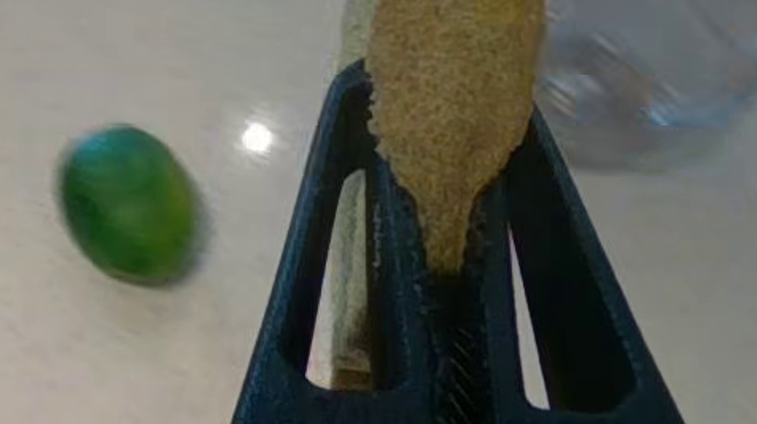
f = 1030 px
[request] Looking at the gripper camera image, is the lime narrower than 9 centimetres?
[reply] Yes.
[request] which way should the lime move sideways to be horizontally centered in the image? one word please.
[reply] right
